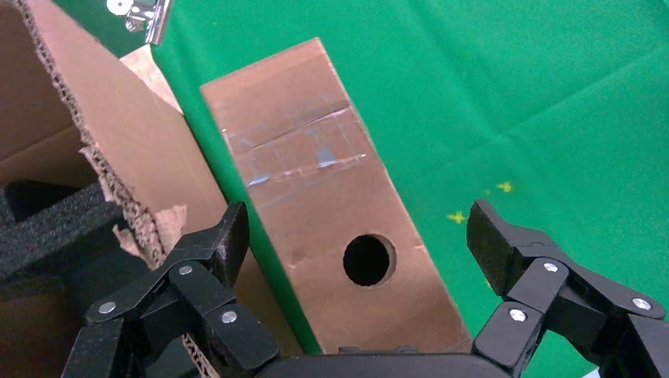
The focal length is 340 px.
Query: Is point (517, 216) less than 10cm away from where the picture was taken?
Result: No
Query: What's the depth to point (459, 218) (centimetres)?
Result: It's about 25.8cm away.
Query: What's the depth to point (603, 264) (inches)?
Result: 9.7in.
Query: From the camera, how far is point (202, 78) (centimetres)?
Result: It's roughly 28.0cm from the lens.
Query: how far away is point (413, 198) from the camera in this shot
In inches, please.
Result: 10.3in from the camera.
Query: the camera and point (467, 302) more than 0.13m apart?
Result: Yes
